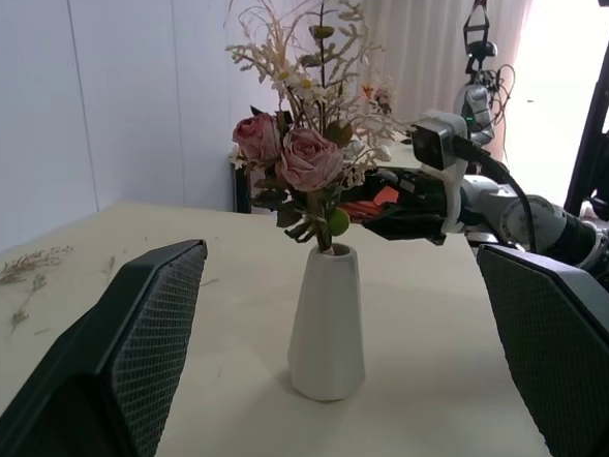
<question>The spot at x=304, y=238 or the spot at x=527, y=282, farther from camera?</question>
<answer>spot at x=304, y=238</answer>
<question>For the log: distance between the spot at x=397, y=196 and the spot at x=34, y=345? In mm, please.</question>
<answer>429</answer>
<question>is the camera less than 960 mm away from the spot at x=561, y=230
Reply YES or NO.</question>
<answer>YES</answer>
<question>I need the actual distance from the spot at x=91, y=84 to the spot at x=50, y=255, not the on-screen one. In mm, please.</question>
<answer>429</answer>
